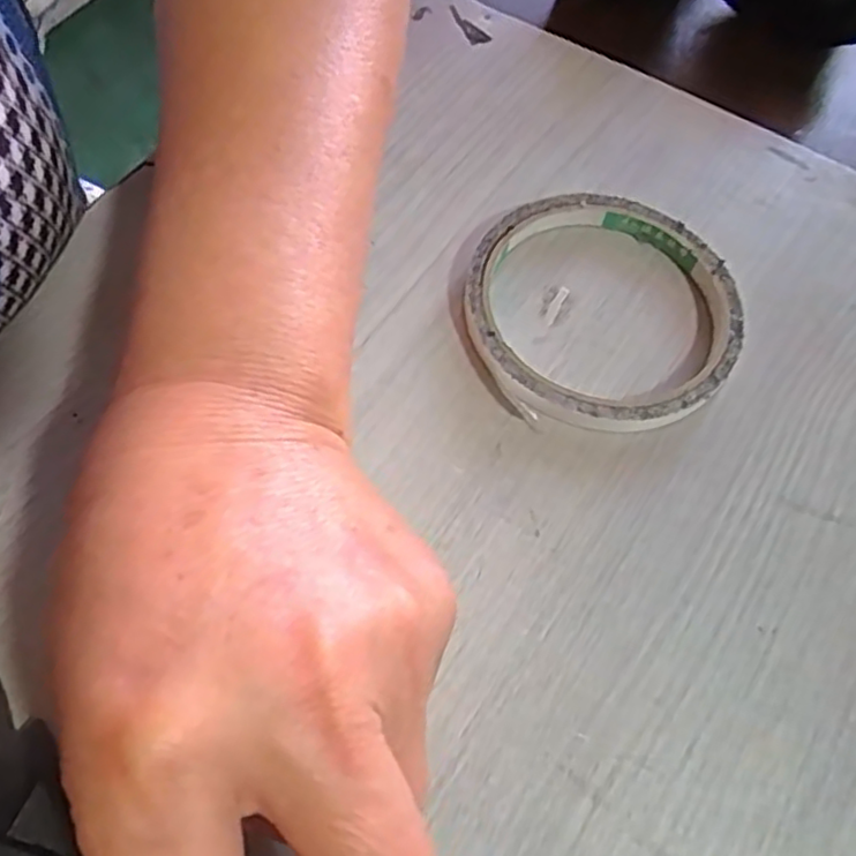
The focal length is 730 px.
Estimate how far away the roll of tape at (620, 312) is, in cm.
24.0
